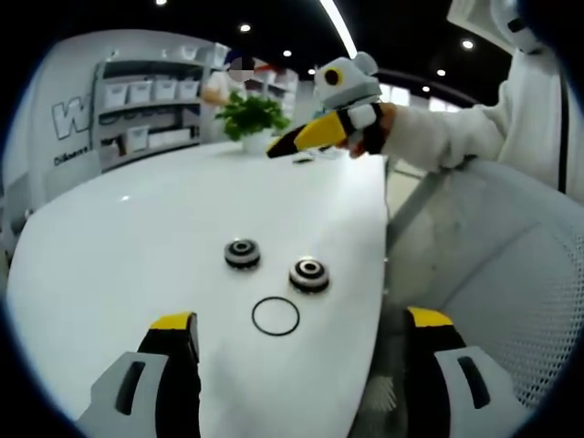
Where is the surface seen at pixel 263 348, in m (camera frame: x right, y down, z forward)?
(-0.028, 0.100, 0.132)

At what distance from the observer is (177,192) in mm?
393

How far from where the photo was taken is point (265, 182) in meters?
0.487

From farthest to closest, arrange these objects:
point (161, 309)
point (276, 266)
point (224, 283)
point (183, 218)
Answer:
point (183, 218) → point (276, 266) → point (224, 283) → point (161, 309)

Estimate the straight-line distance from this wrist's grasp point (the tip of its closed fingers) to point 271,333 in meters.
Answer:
0.052

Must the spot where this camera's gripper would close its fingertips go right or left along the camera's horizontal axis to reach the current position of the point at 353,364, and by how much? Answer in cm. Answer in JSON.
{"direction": "right", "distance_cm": 4.2}

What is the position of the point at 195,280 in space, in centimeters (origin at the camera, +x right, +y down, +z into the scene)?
(-11.1, 6.1, 18.5)

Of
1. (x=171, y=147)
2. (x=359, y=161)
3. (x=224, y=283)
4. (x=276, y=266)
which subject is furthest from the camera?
(x=171, y=147)

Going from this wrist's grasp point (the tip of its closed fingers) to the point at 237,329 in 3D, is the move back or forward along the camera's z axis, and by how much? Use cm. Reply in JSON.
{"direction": "forward", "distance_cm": 2.8}

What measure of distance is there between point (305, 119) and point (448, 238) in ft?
17.384

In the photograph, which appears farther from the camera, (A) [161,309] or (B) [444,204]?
(B) [444,204]

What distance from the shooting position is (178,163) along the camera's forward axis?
67.3cm

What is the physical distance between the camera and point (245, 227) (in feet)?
0.955

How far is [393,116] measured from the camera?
21.5 cm

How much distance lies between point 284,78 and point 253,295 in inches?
191.07

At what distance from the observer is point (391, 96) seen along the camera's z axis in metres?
3.840

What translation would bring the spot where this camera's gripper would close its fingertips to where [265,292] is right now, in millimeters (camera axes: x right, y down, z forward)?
(-35, 10, 71)

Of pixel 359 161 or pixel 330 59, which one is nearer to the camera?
pixel 359 161

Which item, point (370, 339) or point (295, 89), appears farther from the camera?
point (295, 89)

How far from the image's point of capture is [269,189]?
0.449 m

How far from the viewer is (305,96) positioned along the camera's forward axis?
14.607 ft

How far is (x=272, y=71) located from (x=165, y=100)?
7.852 ft

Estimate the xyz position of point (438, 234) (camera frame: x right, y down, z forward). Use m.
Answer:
(0.212, 0.014, 0.235)

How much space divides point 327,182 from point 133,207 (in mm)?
509

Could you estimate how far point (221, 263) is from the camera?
0.705ft

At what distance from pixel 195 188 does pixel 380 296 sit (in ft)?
1.476

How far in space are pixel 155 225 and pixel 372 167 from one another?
924 mm
